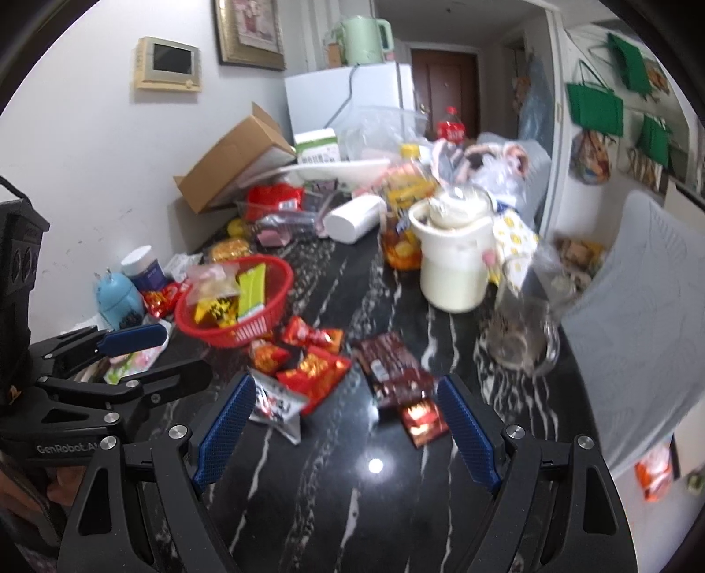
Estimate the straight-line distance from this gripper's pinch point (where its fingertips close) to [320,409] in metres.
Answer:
0.159

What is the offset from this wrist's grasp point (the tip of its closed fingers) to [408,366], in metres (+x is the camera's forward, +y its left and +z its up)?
(0.124, -0.058, -0.027)

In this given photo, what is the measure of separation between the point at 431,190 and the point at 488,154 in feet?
1.285

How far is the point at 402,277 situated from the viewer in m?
0.427

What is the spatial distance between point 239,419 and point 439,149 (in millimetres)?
719

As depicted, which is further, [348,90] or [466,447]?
[348,90]

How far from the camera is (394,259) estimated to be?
1.403 feet

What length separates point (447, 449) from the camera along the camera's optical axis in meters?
0.214

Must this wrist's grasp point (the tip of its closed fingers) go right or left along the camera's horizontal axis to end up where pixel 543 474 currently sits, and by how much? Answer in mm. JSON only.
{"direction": "right", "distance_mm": 62}

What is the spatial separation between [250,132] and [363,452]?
1.841 feet

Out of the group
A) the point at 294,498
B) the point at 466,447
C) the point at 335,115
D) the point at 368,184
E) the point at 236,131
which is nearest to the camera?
the point at 466,447

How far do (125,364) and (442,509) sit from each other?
47.1 centimetres

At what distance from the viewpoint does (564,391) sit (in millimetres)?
228

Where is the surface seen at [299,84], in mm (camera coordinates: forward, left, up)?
(819, 190, 863)

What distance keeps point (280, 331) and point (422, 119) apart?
1.865 ft

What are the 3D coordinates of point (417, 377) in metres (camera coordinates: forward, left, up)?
(0.245, -0.067, -0.072)

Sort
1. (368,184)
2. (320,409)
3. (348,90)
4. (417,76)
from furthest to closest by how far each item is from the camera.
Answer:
(417,76)
(348,90)
(368,184)
(320,409)

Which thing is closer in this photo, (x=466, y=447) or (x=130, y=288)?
(x=466, y=447)

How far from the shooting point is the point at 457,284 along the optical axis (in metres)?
0.314

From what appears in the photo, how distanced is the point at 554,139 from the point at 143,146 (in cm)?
213.4

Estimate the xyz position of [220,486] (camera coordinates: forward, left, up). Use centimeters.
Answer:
(19.8, 12.3, -18.1)

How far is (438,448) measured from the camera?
0.217 m

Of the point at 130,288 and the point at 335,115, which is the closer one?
the point at 130,288

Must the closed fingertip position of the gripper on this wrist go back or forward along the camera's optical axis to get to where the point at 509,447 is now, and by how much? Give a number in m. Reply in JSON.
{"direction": "back", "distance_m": 0.062}

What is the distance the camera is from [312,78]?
79.2 centimetres

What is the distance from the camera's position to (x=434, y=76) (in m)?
2.540

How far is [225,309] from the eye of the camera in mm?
363
